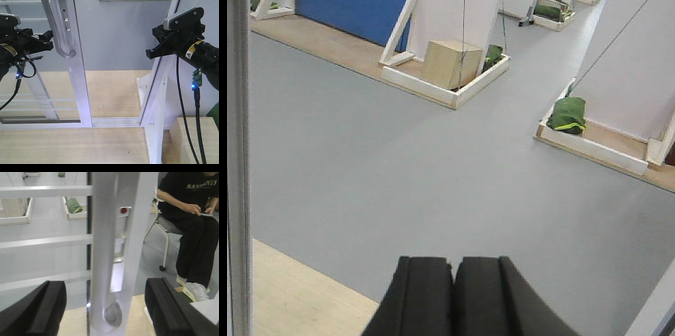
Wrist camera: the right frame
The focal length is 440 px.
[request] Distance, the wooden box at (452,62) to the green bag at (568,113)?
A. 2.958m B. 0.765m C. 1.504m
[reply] B
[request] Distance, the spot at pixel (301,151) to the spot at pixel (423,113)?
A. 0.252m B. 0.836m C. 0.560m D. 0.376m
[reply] B
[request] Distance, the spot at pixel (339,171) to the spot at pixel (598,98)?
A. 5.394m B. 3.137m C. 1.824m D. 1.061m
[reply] C
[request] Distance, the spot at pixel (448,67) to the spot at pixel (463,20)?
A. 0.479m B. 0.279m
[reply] A
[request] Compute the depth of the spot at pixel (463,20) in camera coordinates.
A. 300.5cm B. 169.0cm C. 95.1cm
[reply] A
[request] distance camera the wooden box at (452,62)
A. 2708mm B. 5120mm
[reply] A
